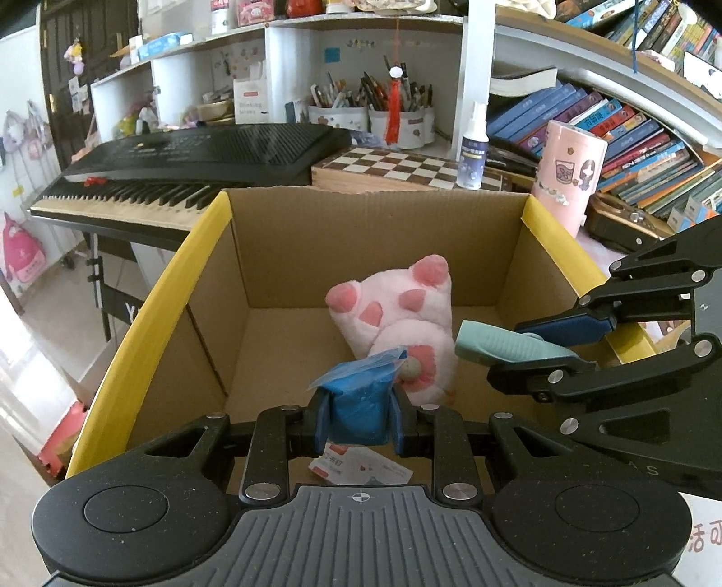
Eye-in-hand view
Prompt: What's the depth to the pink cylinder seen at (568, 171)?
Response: The camera is 13.6 inches from the pink cylinder seen at (568, 171).

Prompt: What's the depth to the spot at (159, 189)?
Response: The camera is 19.5 inches from the spot at (159, 189).

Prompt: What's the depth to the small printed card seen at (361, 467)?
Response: The camera is 7.1 inches from the small printed card seen at (361, 467).

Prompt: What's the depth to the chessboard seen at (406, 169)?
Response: The camera is 17.8 inches from the chessboard seen at (406, 169).

